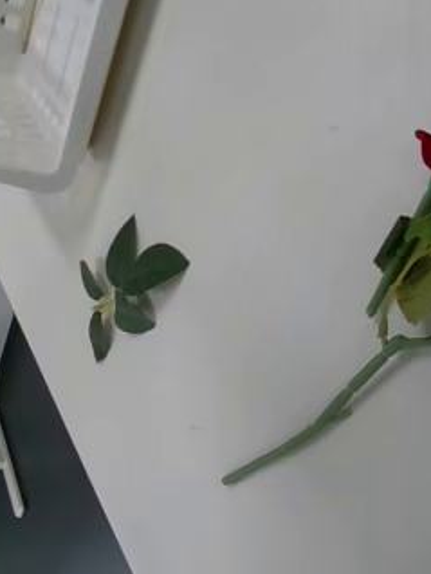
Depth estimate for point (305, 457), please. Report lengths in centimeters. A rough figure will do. About 38 cm from the camera.
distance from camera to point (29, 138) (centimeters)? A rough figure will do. 67 cm.
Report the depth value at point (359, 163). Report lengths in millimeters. Looks like 368 mm.
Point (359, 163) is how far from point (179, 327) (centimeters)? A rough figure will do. Just about 19 cm.
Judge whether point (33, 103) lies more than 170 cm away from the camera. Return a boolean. False
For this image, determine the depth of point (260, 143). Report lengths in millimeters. Roughly 439 mm from the viewpoint.
